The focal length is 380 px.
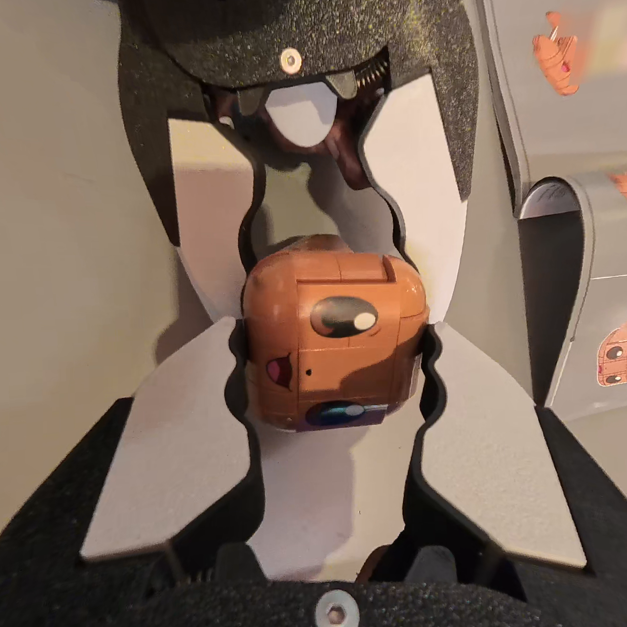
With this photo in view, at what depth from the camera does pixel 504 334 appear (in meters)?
0.237

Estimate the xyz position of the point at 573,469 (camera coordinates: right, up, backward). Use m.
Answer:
(0.051, -0.031, -0.070)

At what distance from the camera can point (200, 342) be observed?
113 mm

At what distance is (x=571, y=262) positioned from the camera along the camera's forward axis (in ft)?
0.816

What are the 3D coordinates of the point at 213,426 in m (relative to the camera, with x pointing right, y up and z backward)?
(-0.021, -0.025, -0.083)

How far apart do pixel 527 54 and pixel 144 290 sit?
0.890ft

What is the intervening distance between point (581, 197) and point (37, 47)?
281mm

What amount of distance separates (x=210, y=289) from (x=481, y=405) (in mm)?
104

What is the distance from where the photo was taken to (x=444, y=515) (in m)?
0.063

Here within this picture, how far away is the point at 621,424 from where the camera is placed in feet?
0.803

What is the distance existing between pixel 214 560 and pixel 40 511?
30mm

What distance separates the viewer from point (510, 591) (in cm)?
5.4

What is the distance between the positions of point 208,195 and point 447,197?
81 mm

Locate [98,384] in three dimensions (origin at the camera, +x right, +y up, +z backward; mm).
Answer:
(-108, -38, -200)

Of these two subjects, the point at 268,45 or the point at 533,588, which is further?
the point at 268,45

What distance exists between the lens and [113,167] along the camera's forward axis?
0.211 m

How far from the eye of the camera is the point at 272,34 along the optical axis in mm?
115

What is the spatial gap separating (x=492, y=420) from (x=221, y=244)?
0.106m

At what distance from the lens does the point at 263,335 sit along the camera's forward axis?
12.0cm
